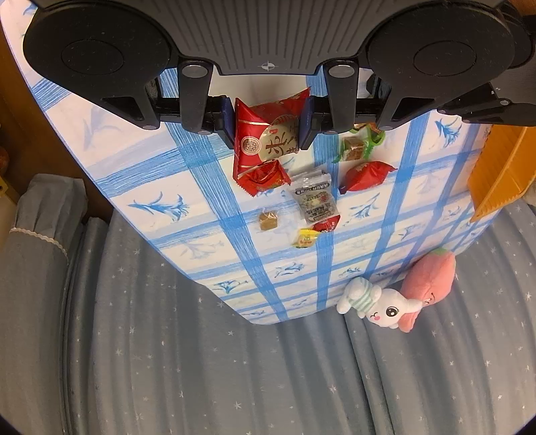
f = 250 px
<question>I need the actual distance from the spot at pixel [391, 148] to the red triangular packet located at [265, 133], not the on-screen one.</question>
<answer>19.7 centimetres</answer>
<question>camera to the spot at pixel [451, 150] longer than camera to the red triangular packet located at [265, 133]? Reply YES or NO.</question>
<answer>YES</answer>
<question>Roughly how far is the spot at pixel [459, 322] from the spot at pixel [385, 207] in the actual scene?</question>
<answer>69.3 centimetres</answer>
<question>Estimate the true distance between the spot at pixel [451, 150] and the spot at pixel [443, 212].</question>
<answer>17.8 centimetres</answer>
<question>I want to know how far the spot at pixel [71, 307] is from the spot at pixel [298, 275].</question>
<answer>114.8 centimetres</answer>
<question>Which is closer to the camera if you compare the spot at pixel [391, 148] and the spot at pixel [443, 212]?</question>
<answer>the spot at pixel [391, 148]</answer>
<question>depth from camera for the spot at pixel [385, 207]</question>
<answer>35.0 centimetres</answer>
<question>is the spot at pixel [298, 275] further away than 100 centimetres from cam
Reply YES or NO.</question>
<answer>NO</answer>
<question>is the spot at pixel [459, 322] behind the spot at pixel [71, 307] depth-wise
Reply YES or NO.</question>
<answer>NO</answer>
